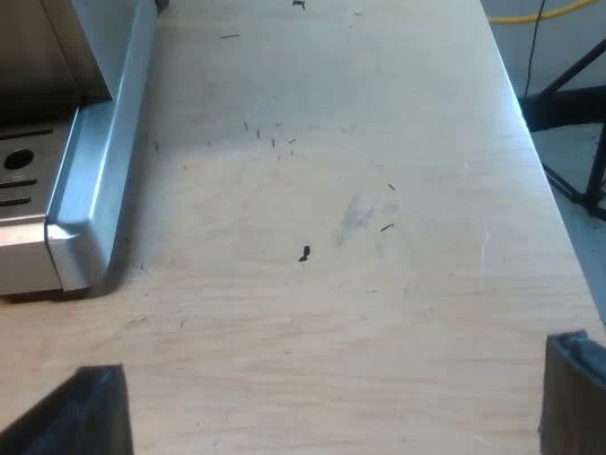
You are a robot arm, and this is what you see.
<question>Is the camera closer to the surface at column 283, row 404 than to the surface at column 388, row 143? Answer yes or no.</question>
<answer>yes</answer>
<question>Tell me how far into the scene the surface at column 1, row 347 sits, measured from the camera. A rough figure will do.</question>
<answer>42 cm</answer>
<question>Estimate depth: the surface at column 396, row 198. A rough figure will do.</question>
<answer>46 cm</answer>
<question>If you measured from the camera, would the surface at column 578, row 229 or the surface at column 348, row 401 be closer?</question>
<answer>the surface at column 348, row 401</answer>
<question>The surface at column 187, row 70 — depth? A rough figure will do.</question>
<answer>59 cm</answer>
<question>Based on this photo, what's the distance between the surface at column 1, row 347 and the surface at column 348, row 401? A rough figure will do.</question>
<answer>21 cm</answer>
